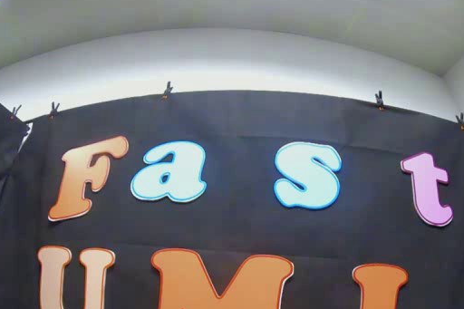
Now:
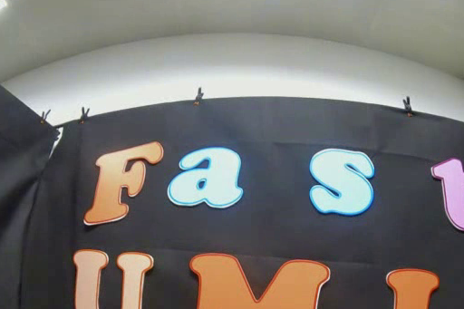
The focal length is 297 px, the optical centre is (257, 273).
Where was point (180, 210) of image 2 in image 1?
[143, 205]
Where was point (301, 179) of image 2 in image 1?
[266, 173]
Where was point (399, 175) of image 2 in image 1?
[367, 169]
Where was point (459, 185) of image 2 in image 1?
[429, 179]
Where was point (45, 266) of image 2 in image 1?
[11, 264]
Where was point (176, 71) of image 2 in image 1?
[148, 66]
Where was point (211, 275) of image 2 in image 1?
[173, 271]
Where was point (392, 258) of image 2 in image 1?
[359, 253]
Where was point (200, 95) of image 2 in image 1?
[169, 89]
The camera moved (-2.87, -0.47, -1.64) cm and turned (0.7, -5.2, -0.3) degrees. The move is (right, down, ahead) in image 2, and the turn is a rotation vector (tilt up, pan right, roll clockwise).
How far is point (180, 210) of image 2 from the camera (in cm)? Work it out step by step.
In image 1: (143, 205)
Lens distortion: too large to triangulate
Depth ~ 82.5 cm
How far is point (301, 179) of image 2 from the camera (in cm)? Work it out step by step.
In image 1: (266, 173)
Lens distortion: too large to triangulate
Depth ~ 80.0 cm
